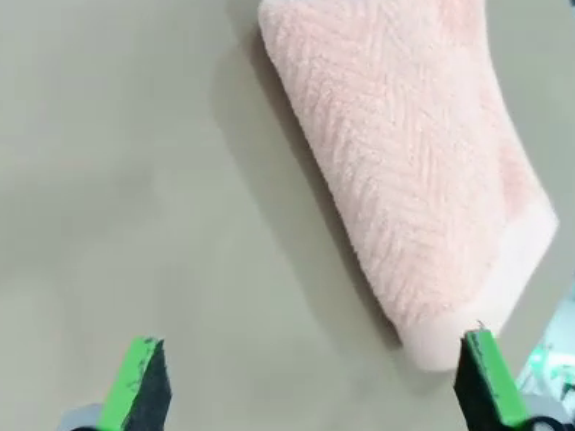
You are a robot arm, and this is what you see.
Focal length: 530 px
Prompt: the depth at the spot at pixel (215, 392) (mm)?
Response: 273

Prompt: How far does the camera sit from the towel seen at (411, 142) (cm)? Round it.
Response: 30

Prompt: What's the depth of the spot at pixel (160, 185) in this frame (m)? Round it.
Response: 0.27

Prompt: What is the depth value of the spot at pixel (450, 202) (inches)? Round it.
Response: 12

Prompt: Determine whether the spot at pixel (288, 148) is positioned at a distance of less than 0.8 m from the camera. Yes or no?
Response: yes

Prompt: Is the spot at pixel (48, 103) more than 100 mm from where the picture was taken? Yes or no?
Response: yes

